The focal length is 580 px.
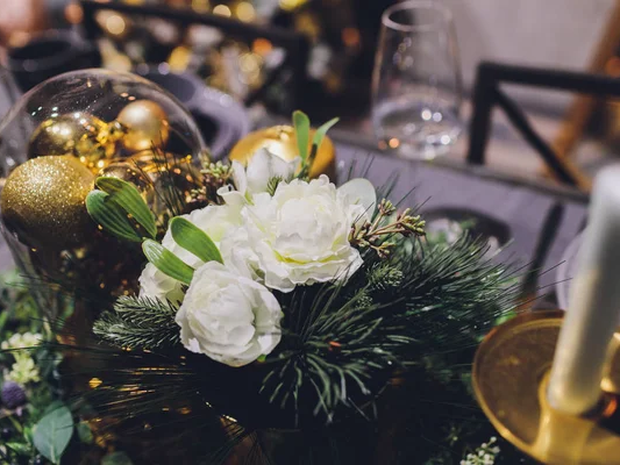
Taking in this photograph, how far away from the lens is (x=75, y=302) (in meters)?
0.48

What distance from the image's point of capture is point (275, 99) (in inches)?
64.6

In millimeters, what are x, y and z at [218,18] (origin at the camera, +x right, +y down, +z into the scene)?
(-173, -405, 1092)

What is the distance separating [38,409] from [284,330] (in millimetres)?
338

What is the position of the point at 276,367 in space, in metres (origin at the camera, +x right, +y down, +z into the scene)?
(-0.02, 0.08, 0.36)

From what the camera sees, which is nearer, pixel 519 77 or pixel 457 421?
pixel 457 421

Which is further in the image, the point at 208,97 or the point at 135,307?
the point at 208,97

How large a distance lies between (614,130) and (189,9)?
1.60m

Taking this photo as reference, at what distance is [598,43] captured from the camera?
1.84 meters

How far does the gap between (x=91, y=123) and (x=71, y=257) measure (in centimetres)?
12

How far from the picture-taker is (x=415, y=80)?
2.71ft

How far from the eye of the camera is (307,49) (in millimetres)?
1058

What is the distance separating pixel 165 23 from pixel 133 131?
1.39m

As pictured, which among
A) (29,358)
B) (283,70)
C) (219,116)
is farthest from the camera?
(283,70)

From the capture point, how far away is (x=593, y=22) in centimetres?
190

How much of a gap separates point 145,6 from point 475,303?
41.2 inches

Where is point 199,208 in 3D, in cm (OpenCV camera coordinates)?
(-9, -2, 46)

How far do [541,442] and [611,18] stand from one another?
1.68 m

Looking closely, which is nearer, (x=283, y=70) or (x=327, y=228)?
(x=327, y=228)

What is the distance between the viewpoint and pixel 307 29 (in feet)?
6.63

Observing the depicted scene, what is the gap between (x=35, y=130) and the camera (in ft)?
1.75

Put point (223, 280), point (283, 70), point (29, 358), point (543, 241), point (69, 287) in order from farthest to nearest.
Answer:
point (283, 70) → point (543, 241) → point (29, 358) → point (69, 287) → point (223, 280)

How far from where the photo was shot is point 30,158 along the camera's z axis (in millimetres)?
520
